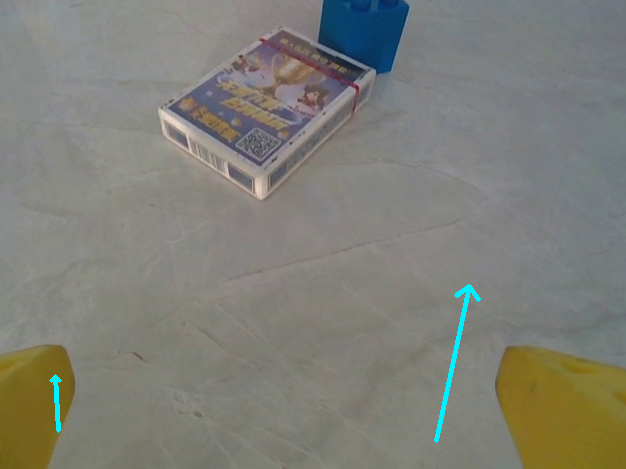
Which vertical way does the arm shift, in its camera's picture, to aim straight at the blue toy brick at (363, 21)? up
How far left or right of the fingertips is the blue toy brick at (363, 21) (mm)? 40 right
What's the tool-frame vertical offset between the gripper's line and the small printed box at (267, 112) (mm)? 29 up
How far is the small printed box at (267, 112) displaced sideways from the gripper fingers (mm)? 7 left
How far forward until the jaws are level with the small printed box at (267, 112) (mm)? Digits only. 118
